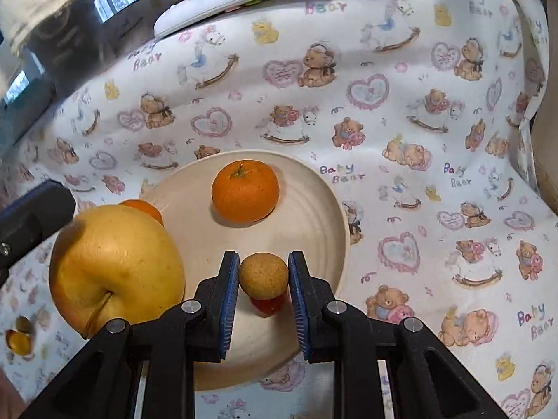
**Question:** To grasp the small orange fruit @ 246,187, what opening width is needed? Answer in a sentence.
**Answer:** I'd say 49 millimetres.

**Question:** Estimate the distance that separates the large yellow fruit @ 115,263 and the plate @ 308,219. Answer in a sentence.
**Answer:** The distance is about 125 millimetres.

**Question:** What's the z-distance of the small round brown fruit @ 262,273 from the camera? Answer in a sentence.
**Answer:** The camera is 110 millimetres from the small round brown fruit @ 262,273.

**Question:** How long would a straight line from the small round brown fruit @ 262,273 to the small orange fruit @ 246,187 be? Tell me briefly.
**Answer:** About 76 millimetres.

